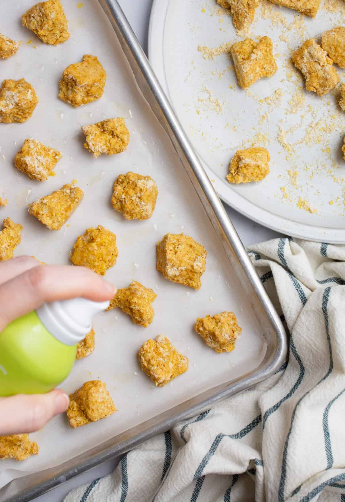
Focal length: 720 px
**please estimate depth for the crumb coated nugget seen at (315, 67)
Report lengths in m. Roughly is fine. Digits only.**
0.48

